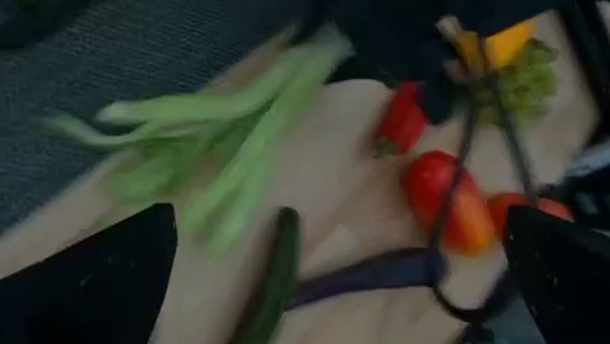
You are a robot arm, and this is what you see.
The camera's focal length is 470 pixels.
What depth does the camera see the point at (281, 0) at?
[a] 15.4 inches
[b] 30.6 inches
a
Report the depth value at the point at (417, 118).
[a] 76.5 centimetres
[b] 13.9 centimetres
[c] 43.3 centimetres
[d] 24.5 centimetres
c
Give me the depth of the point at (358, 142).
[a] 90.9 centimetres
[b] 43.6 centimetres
b
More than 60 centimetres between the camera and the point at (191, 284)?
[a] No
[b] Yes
a
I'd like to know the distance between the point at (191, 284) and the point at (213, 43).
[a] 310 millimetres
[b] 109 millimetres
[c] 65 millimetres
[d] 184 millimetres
d
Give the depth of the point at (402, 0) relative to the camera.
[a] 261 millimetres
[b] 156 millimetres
a
